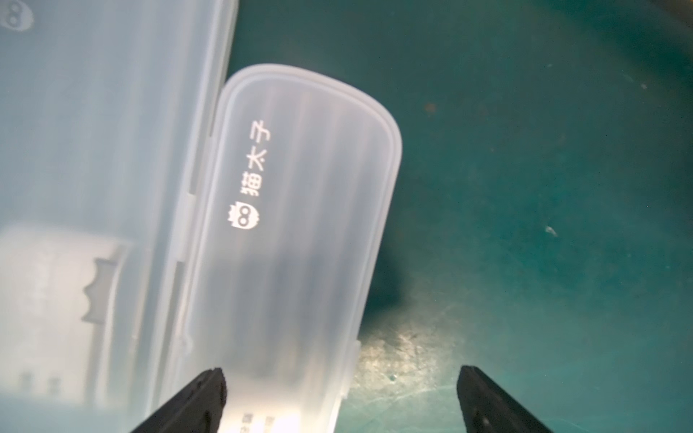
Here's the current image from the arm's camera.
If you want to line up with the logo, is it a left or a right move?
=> left
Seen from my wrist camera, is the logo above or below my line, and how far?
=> 4.8 cm up
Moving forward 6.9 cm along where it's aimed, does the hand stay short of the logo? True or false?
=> false
